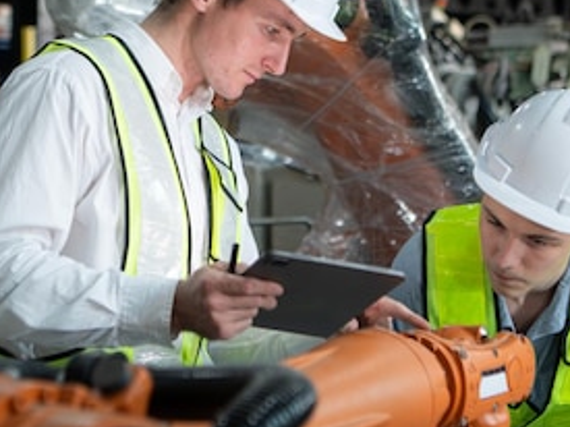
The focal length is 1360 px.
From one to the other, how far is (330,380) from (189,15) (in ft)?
3.05

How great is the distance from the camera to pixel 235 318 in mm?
1938

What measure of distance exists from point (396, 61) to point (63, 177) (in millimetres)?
2164

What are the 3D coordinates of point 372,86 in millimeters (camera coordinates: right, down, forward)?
(262, -386, 4122)

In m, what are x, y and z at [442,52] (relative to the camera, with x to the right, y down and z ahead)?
(1.16, -1.19, 10.10)

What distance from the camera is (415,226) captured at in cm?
439

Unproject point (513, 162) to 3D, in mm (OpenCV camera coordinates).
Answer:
(435, -98, 2632)

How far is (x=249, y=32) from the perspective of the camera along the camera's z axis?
2.32 meters

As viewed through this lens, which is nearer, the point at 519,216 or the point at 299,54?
the point at 519,216

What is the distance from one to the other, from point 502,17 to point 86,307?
16.1 metres

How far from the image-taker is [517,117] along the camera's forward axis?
2.70 m

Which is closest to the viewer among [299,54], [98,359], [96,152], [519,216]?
[98,359]

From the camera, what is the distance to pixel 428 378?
5.76ft

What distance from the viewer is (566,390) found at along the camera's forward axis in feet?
8.48

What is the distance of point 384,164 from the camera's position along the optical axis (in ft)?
14.2

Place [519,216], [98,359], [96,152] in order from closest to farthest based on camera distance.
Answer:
[98,359] → [96,152] → [519,216]

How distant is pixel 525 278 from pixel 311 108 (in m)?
1.73

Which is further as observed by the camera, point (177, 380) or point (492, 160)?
point (492, 160)

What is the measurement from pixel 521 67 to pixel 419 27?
6.88m

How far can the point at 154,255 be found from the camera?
2240 millimetres

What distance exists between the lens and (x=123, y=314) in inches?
78.8

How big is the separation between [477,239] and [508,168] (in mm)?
166

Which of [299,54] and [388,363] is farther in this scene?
[299,54]
